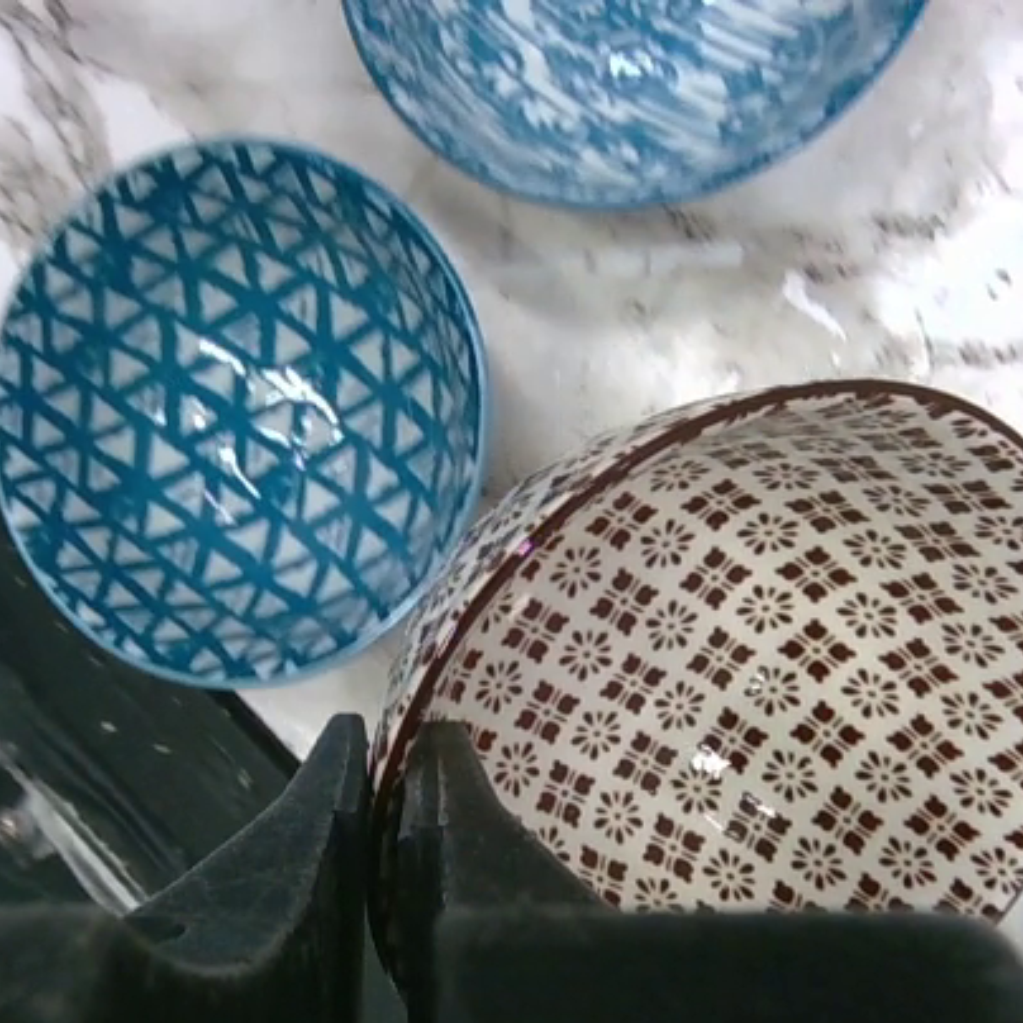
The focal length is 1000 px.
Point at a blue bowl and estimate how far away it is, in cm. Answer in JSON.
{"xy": [239, 393], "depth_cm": 26.0}
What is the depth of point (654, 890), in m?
0.178
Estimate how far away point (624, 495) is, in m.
0.156
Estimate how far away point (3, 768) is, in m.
0.296
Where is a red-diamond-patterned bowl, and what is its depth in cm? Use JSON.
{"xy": [768, 652], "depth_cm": 18.0}
